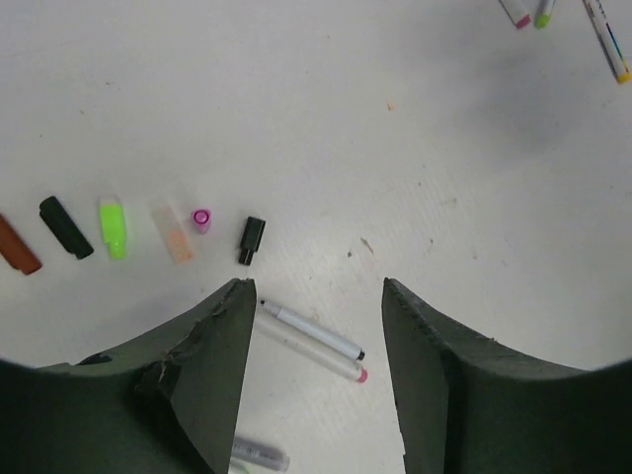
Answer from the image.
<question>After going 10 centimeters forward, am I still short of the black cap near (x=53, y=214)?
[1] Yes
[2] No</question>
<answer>2</answer>
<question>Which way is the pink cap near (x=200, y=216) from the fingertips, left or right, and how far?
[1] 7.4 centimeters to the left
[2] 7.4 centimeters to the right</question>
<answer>1</answer>
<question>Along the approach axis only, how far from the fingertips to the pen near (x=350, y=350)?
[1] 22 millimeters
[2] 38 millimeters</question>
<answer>2</answer>
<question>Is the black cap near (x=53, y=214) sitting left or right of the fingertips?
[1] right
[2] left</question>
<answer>2</answer>
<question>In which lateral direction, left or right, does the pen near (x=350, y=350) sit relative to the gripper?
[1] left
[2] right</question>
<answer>2</answer>
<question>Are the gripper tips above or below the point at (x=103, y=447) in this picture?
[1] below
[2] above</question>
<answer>2</answer>
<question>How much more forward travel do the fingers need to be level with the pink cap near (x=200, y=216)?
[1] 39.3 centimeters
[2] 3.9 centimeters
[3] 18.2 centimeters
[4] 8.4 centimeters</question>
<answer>4</answer>
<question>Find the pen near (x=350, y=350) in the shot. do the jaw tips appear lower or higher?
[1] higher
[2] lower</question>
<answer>1</answer>
